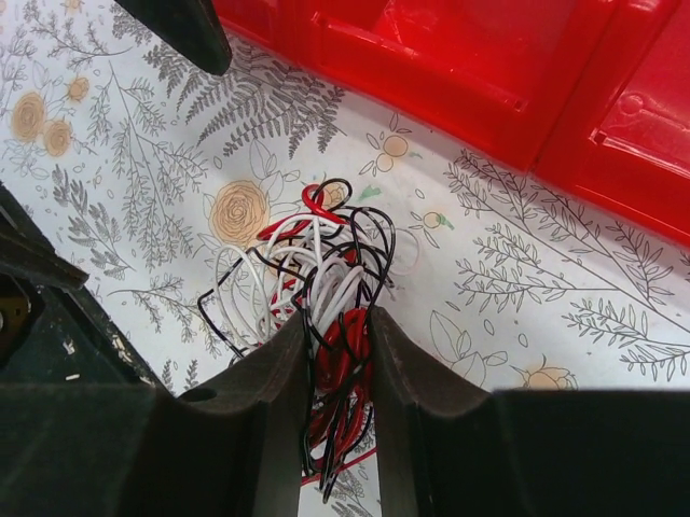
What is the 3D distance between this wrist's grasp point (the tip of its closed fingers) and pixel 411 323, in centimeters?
6.8

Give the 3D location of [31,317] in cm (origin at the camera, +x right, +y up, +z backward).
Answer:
(-23.3, -4.0, -31.1)

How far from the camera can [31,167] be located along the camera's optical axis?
1.047ft

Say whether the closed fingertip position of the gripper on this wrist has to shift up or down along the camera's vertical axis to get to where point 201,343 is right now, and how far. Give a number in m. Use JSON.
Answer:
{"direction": "down", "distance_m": 0.029}

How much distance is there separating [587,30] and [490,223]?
9.0 cm

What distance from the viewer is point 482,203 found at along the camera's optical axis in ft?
0.652

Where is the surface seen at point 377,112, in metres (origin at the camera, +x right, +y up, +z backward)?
(0.017, 0.079, -0.220)

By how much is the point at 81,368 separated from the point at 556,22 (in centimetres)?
35.0

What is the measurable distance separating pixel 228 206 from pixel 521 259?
164mm

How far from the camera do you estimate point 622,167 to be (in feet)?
0.465

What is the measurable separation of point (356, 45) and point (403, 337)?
13.2 cm

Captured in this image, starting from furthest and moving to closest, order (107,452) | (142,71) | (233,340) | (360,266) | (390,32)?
(142,71) → (233,340) → (390,32) → (360,266) → (107,452)

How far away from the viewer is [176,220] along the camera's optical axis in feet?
0.869

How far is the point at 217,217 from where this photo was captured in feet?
0.831

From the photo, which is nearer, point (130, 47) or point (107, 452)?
point (107, 452)

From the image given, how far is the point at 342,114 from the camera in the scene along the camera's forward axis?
0.228 meters

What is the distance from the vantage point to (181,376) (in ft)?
0.839

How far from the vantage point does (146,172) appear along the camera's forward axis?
0.276m

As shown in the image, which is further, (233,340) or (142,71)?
(142,71)

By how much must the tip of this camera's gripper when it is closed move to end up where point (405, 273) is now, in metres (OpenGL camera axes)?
(0.031, 0.014, -0.061)

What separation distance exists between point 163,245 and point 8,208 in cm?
16.6

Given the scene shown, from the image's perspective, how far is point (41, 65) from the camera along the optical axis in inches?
12.69

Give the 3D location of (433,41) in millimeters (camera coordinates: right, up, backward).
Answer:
(44, 111, -210)

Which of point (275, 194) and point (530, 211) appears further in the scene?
point (275, 194)

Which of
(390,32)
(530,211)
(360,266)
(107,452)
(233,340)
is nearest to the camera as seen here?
(107,452)

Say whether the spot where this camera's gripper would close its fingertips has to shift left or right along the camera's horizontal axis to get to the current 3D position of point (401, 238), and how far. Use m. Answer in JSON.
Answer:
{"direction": "right", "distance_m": 0.029}

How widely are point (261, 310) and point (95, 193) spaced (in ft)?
0.518
